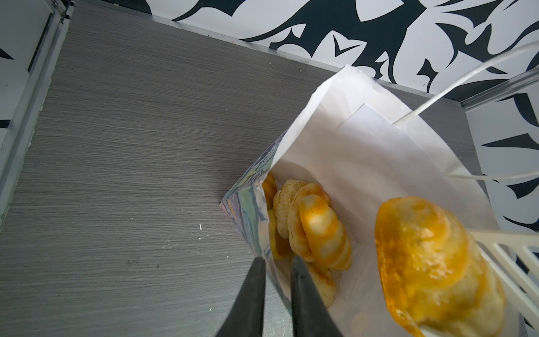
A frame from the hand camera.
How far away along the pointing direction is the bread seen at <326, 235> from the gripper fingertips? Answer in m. It's 0.091 metres.
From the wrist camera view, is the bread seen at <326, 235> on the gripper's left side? no
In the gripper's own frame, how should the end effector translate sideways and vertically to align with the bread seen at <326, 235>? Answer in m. It's 0.061 metres to the right and 0.074 metres down in the gripper's frame.
